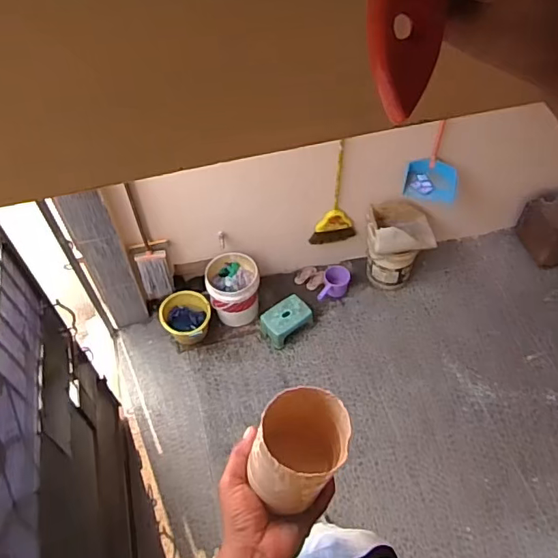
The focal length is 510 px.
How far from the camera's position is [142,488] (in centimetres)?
244.5

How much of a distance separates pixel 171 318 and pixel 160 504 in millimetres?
968

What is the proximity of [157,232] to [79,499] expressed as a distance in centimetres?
146.7

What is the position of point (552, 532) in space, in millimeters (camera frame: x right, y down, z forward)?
(1212, 1125, 2264)

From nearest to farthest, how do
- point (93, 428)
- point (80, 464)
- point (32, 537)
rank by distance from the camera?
point (32, 537) < point (80, 464) < point (93, 428)

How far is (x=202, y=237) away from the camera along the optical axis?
2.881 meters

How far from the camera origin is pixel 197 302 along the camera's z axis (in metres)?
2.891

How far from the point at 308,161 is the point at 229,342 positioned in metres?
1.124

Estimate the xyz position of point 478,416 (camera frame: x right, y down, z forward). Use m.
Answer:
(1.028, 0.708, 2.629)

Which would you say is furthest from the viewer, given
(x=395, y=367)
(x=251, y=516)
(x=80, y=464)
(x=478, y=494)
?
(x=395, y=367)

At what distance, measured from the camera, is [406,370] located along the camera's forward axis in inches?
108.86

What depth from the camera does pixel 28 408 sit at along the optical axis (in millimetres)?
1545

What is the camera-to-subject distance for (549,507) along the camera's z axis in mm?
2325

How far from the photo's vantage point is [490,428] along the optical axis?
2.589m

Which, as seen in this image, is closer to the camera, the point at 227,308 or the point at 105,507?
the point at 105,507

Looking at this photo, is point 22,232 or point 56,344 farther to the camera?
point 22,232

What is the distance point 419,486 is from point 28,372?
69.82 inches

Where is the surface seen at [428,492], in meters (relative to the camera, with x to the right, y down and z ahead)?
(0.695, 0.993, 2.368)

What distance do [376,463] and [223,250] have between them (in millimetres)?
1391

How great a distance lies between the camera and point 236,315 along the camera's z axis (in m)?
2.931

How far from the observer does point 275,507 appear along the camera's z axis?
52.1cm

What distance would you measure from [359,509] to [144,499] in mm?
1004

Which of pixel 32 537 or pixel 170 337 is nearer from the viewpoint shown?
pixel 32 537
